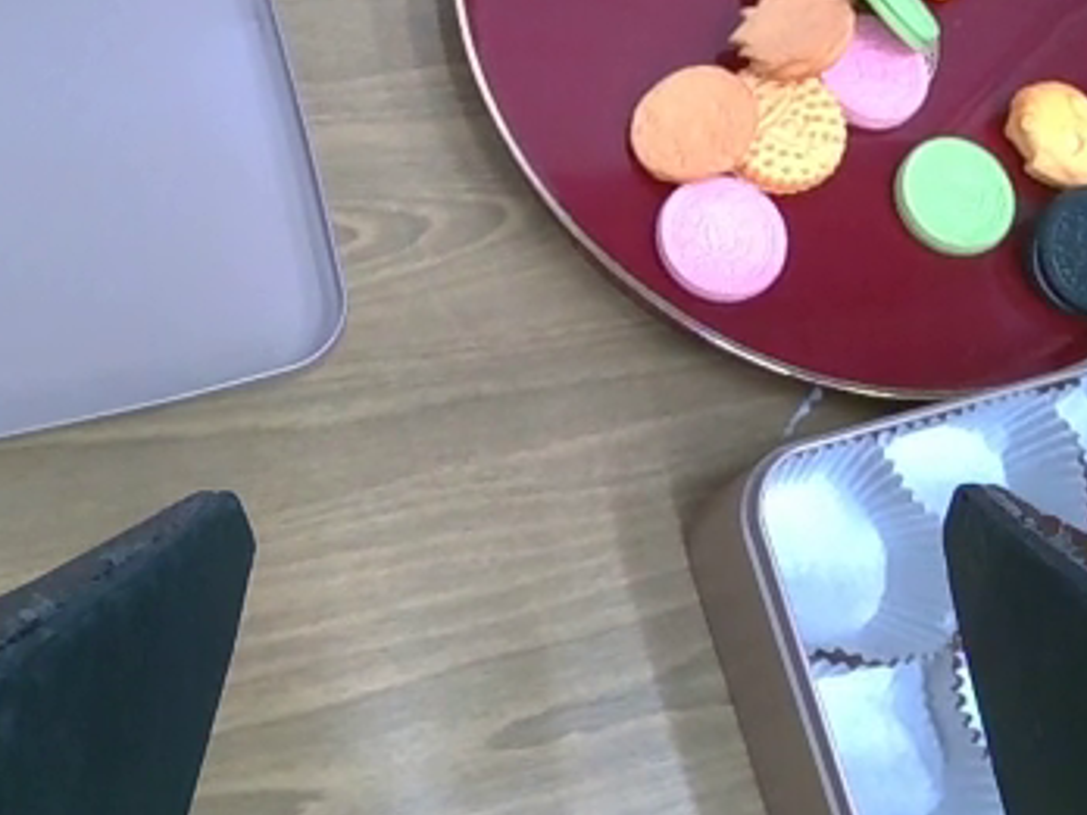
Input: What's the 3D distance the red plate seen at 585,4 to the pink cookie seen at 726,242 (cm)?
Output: That's roughly 10 cm.
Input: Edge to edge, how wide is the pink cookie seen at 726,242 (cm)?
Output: 4 cm, roughly.
